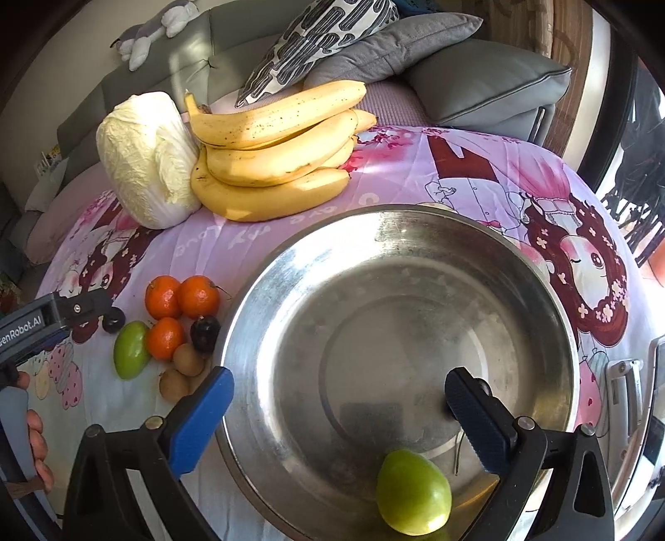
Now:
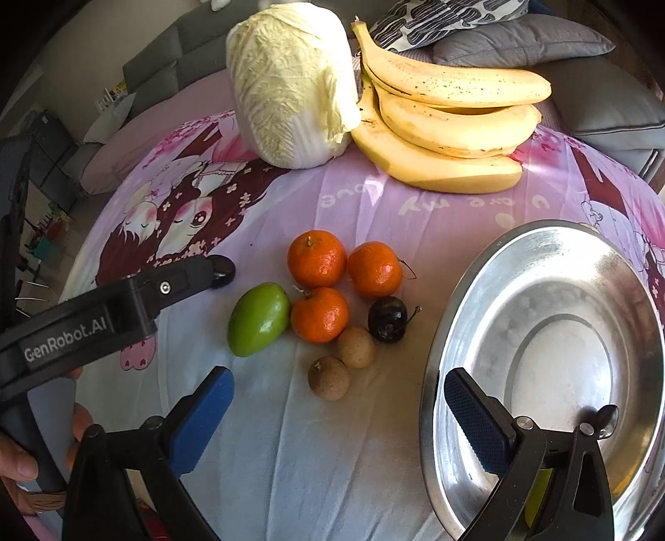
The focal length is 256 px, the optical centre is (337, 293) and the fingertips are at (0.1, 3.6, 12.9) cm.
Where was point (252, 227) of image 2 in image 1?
[135, 281]
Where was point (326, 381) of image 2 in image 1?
[165, 385]
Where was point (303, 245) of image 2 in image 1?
[149, 288]
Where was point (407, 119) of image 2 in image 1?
[222, 167]
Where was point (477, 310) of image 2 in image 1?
[264, 314]
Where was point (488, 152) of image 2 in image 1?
[296, 171]
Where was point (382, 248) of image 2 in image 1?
[196, 279]
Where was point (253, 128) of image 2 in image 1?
[125, 202]
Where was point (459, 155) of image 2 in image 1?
[270, 183]
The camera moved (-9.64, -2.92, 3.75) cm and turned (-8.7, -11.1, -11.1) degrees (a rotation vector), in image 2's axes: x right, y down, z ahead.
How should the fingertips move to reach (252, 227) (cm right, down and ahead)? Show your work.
Match in image 1: (135, 281)
Lens distortion: too large to triangulate
Depth ≈ 22.0 cm
Right of the camera ≈ -7.8 cm
Down from the camera ≈ -6.1 cm
Offset = (right, down, depth) - fingertips = (-7.8, -6.1, 22.0) - (0.1, 3.6, 12.9) = (-7.9, -9.7, 9.1) cm
Between the fingers? no
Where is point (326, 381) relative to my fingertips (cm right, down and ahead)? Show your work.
Match in image 1: (165, 385)
Lens distortion: too large to triangulate
Depth ≈ 13.8 cm
Right of the camera ≈ -0.6 cm
Down from the camera ≈ 4.9 cm
Offset = (right, down, depth) - fingertips = (-0.6, 4.9, 13.8) - (0.1, 3.6, 12.9) = (-0.7, 1.3, 0.9) cm
Between the fingers? maybe
